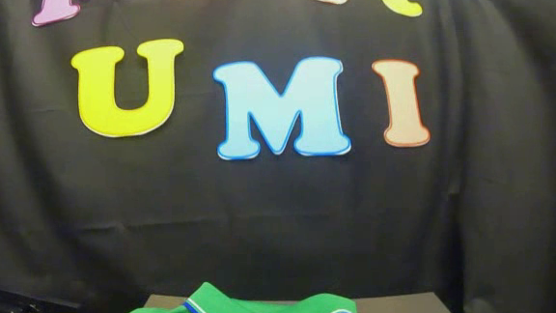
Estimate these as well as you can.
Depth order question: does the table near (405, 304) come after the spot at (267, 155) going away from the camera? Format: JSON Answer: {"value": false}
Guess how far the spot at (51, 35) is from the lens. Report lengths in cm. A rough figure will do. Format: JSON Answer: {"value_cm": 69}
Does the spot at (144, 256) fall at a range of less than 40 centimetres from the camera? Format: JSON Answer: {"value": false}
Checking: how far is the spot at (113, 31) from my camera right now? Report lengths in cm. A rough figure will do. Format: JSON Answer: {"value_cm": 76}
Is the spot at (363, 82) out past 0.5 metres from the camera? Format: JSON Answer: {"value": true}
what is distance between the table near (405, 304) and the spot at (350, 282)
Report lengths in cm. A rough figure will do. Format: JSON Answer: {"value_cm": 55}
